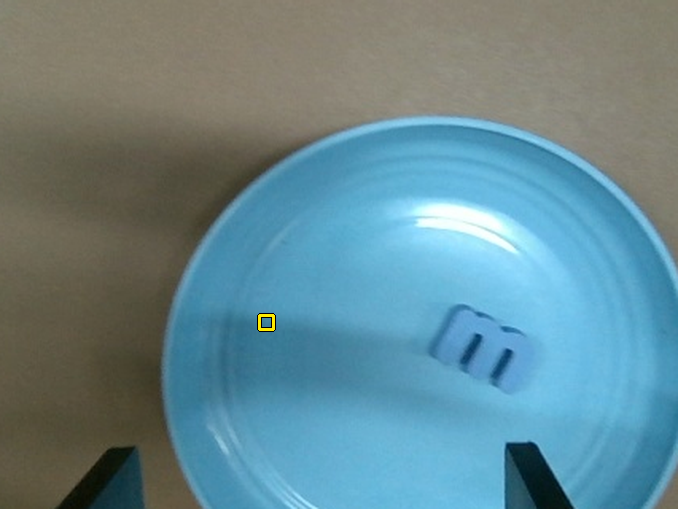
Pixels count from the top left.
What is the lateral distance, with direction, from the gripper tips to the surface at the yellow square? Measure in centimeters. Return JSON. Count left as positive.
{"left_cm": 2.6}
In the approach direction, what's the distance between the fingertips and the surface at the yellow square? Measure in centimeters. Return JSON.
{"value_cm": 7.8}
